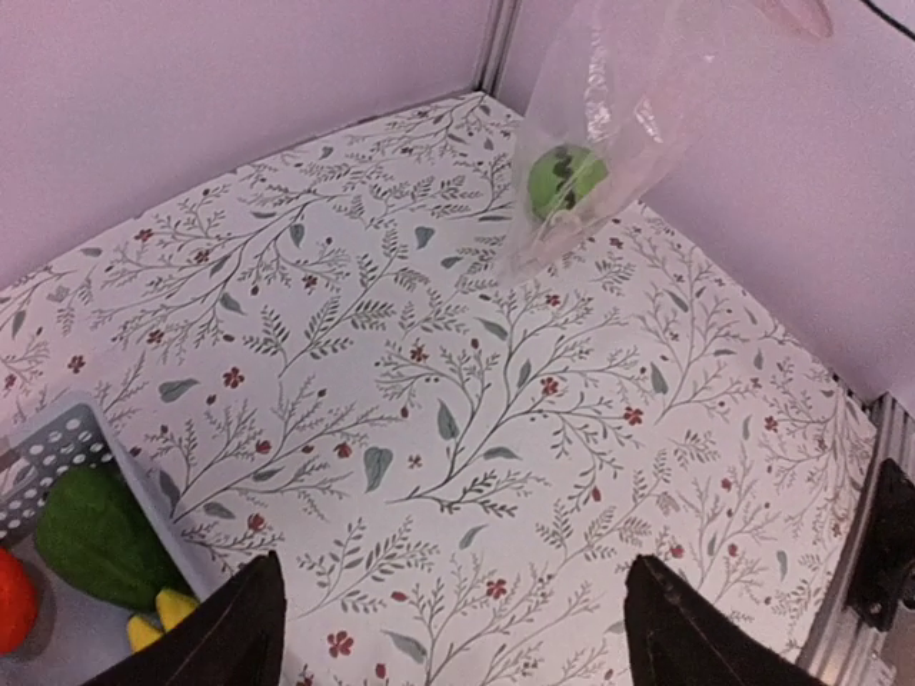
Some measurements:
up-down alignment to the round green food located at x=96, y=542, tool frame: 10 centimetres down
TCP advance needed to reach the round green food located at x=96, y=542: 7 centimetres
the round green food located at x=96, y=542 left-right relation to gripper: left
